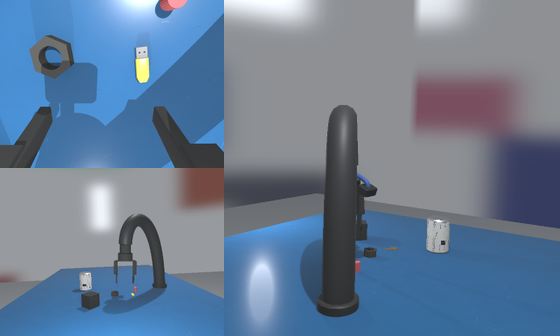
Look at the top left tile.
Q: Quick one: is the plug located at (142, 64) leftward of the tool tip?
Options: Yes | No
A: No
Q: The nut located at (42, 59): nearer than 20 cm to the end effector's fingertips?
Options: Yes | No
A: Yes
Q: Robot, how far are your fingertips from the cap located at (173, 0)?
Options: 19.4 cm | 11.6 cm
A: 11.6 cm
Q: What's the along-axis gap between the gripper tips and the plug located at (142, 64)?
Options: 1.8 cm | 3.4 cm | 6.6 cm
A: 6.6 cm
